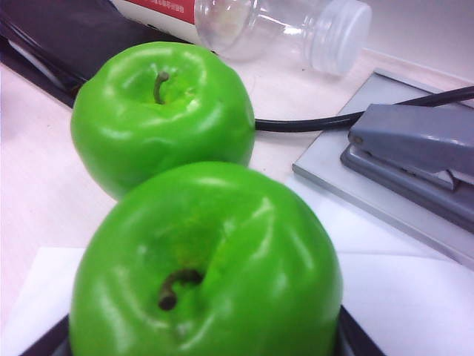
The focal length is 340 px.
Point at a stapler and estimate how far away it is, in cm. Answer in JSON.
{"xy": [415, 150], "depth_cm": 14.8}
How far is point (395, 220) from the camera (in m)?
0.16
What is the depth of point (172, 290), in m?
0.08
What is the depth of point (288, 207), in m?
0.09
